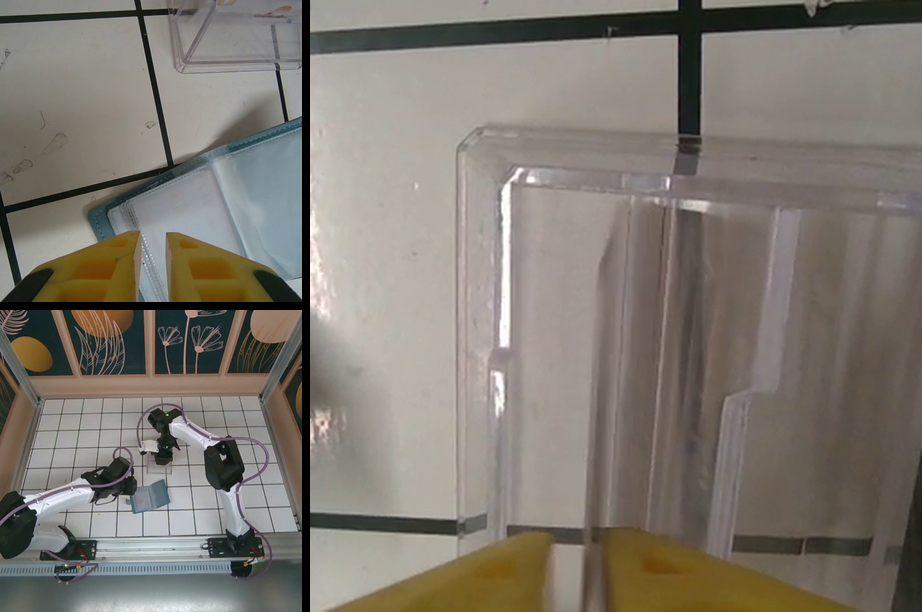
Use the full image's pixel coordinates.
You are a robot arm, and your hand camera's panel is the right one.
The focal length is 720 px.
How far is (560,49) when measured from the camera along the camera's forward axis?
4.89 inches

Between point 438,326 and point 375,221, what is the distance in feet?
0.078

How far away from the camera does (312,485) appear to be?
0.151 m

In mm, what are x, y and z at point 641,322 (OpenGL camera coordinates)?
(5, -3, -134)

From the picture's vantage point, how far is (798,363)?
0.133 metres

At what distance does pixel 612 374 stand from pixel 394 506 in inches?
2.27

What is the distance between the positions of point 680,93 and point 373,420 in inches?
3.51

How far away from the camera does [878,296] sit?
128mm

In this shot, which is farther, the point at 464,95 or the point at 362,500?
the point at 362,500

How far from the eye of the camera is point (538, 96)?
0.127m

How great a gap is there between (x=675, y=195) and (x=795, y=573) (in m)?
0.079

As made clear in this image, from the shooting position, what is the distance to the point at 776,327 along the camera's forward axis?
13.2 cm

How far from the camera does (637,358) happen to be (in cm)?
13.6

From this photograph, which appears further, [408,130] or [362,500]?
[362,500]

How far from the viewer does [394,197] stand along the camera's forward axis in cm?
13.3

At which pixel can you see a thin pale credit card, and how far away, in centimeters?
(588, 479), 14.4 centimeters

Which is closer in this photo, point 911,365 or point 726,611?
point 726,611

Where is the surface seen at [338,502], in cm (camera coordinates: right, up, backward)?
(-6.1, -4.3, -15.2)

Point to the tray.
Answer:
(482, 333)
